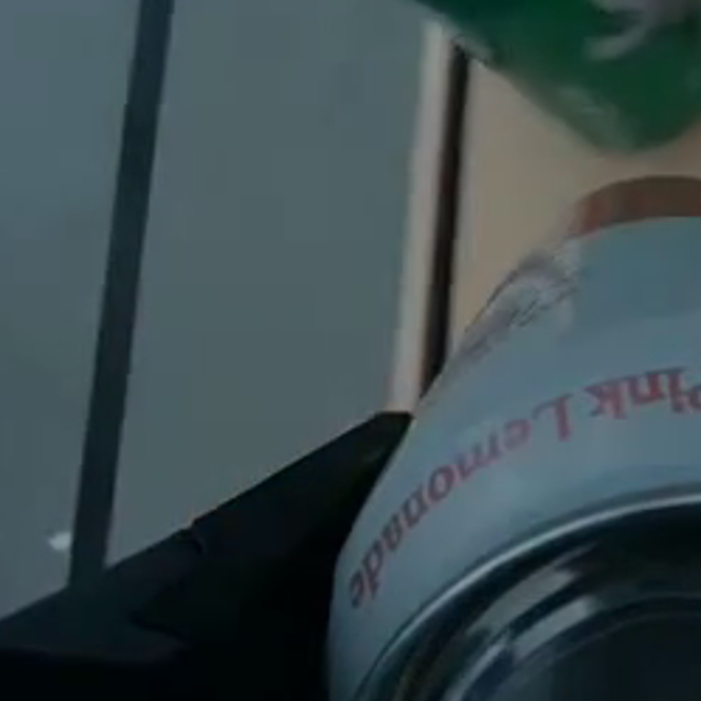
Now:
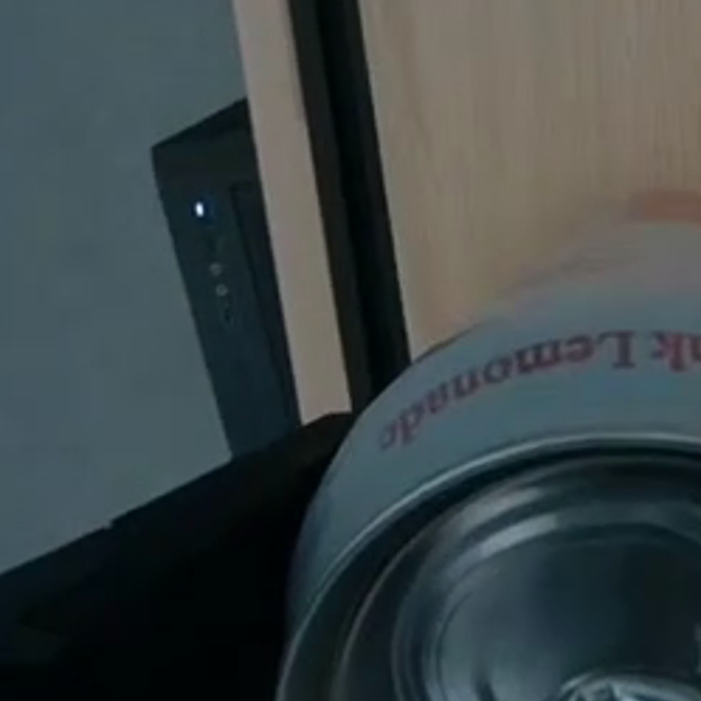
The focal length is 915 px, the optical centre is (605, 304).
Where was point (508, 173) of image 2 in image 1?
hidden
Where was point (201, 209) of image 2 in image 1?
hidden
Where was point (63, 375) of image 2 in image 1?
hidden
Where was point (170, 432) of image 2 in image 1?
hidden
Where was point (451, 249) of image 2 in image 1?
out of view
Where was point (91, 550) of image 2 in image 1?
on the gripper
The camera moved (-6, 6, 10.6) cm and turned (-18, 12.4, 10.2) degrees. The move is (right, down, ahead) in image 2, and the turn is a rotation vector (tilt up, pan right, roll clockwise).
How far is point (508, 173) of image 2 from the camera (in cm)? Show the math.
Match in image 1: hidden, so can't triangulate
Estimated depth ≈ 17.1 cm
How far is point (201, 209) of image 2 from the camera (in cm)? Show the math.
Match in image 1: hidden, so can't triangulate
Estimated depth ≈ 58.0 cm
